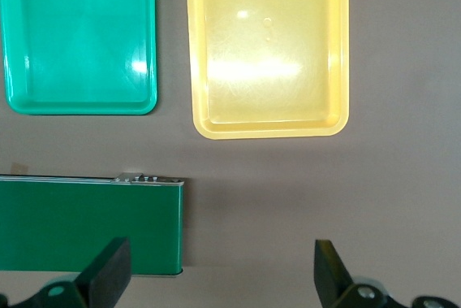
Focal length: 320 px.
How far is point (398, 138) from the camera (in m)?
0.57
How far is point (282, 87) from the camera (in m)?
0.55
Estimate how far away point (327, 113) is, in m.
0.56
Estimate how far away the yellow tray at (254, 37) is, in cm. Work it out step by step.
Physical span: about 26.2 cm
Endpoints: (190, 37), (348, 37)
Apparent span = 348 - 190 = 158 px
Distance from the camera = focal length * physical span / apparent span = 320 * 26.2 / 158 = 53.1 cm
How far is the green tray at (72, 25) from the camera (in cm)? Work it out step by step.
Physical span: about 25.0 cm
Endpoints: (2, 27), (154, 23)
Apparent span = sqrt((154 - 2)^2 + (27 - 23)^2) = 152 px
Distance from the camera = focal length * physical span / apparent span = 320 * 25.0 / 152 = 52.6 cm
